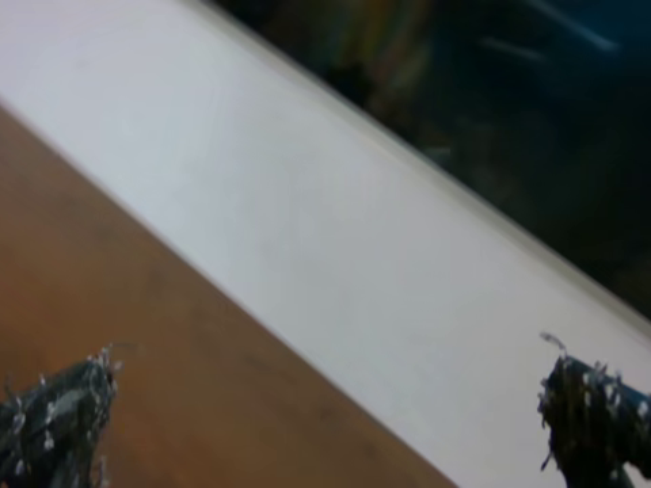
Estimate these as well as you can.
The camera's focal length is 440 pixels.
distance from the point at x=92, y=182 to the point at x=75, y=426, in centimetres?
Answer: ~80.2 centimetres
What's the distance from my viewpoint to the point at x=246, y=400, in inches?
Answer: ~22.4 inches
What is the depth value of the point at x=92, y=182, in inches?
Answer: ~30.6 inches
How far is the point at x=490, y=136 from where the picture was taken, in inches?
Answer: ~25.6 inches
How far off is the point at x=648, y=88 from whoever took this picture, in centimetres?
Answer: ~59.3 centimetres
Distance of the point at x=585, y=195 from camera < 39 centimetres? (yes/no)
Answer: no
